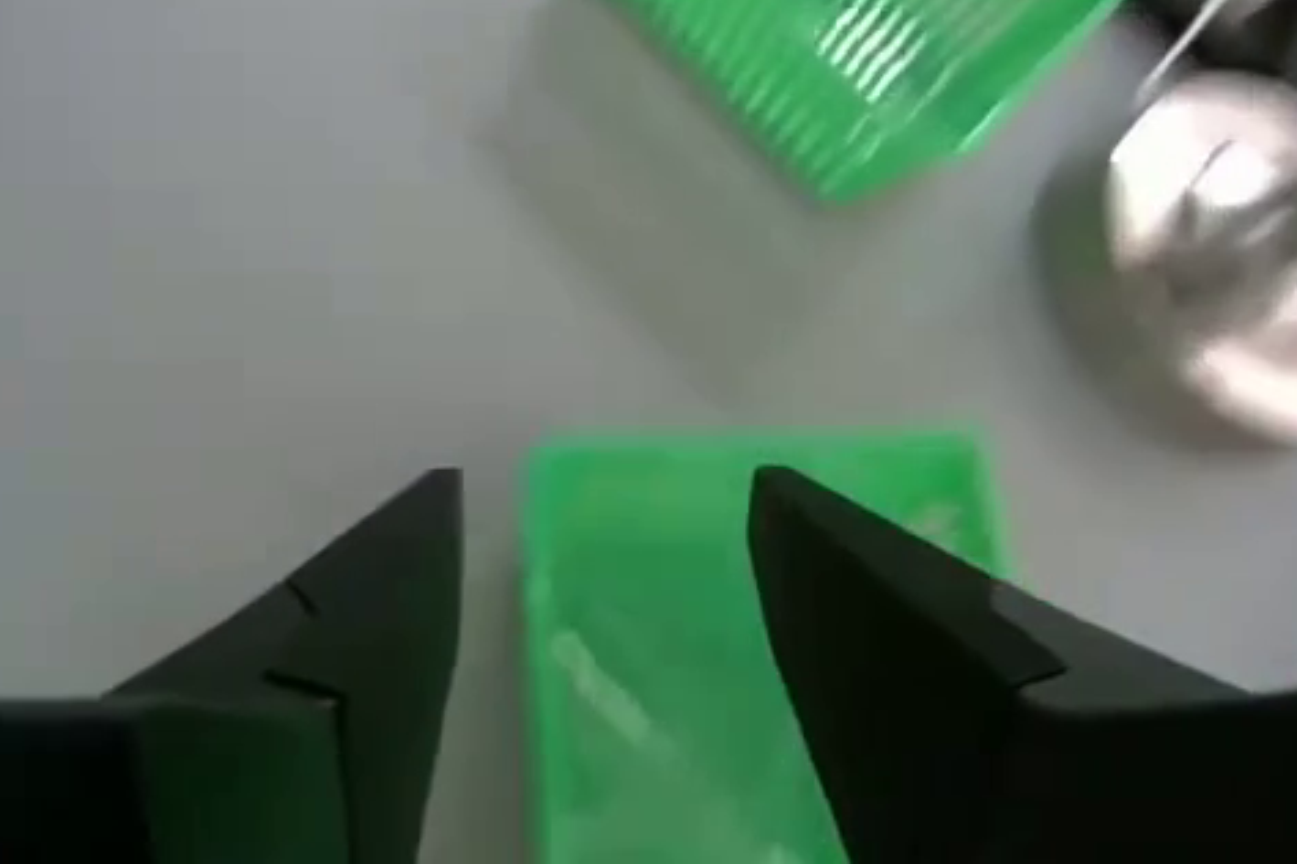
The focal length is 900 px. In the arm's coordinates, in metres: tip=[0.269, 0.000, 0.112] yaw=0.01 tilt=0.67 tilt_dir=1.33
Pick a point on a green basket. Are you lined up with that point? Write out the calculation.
Green basket: pixel (670, 752)
Spot straight below the gripper: (491, 579)
Error right in the image ≈ 0.047 m
Error up in the image ≈ -0.042 m
Image right, in the arm's axes = (cos(yaw), sin(yaw)) = (cos(0.01), sin(0.01)) = (1.000, 0.010)
Image up, in the arm's axes = (-sin(yaw), cos(yaw)) = (-0.010, 1.000)
Move = error right · image right + error up · image up = 0.047 · (1.000, 0.010) + (-0.042) · (-0.010, 1.000) = (0.047, -0.042) m
Goal = tip + move = (0.269, 0.000) + (0.047, -0.042) = (0.316, -0.042) m
Length of the move = √(0.047² + (-0.042)²) = 0.063 m
Lined up (within 0.02 m)? 0.063 ≥ 0.02, so no
